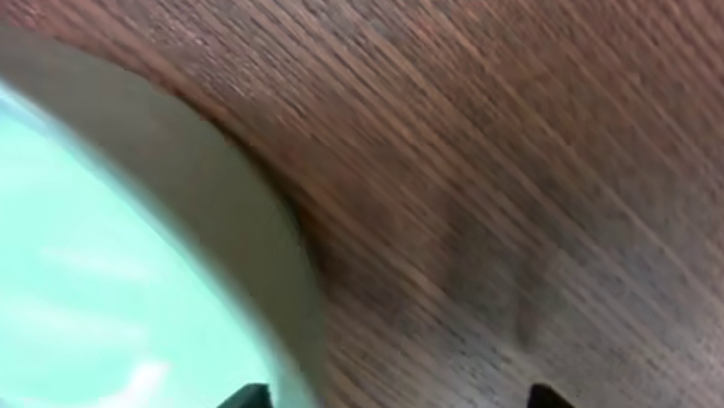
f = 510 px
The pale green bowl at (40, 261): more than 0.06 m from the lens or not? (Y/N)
Y
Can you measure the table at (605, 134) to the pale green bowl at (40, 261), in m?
approximately 0.108 m
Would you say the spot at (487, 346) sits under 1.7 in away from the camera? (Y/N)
N
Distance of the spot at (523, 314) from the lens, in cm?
approximately 9.7 cm
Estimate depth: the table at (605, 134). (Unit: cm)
approximately 8.3 cm
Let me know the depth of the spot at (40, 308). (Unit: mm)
approximately 107 mm
